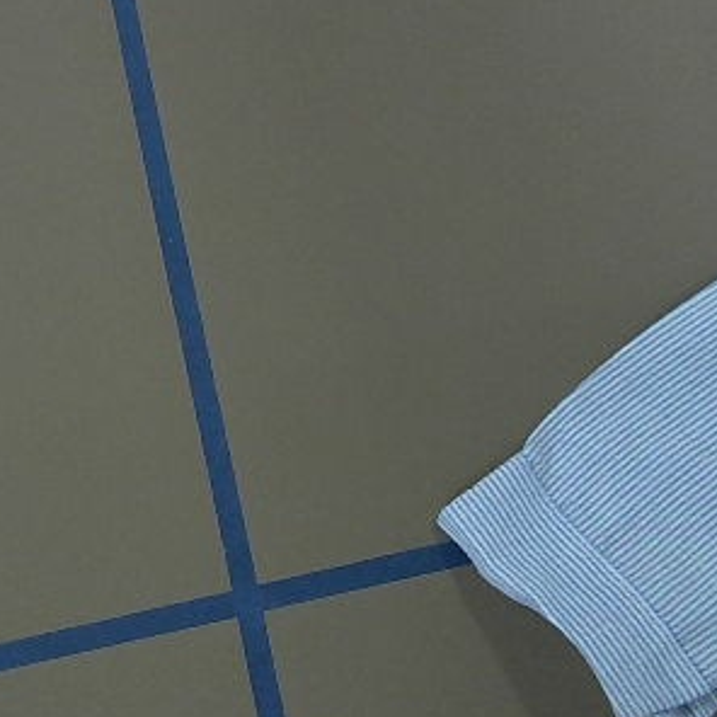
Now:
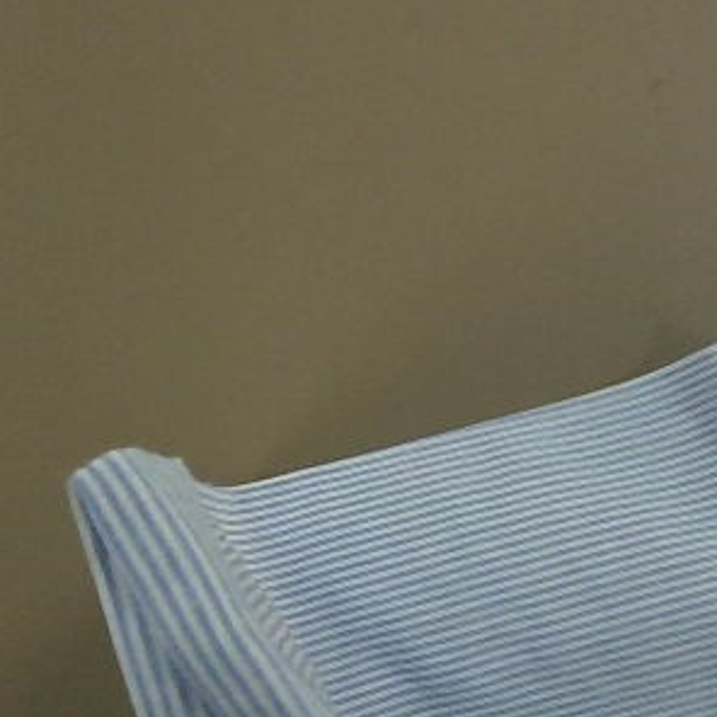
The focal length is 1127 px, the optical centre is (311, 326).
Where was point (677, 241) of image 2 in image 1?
out of view
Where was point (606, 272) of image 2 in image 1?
out of view
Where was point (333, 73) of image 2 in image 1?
out of view
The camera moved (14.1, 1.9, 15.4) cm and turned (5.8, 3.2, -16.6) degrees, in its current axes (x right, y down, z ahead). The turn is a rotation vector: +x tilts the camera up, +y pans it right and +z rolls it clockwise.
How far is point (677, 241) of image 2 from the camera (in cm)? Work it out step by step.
In image 1: out of view, so can't triangulate
Depth by eye ≈ 30.2 cm
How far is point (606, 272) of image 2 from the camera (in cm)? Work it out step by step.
In image 1: out of view, so can't triangulate
Depth by eye ≈ 29.9 cm
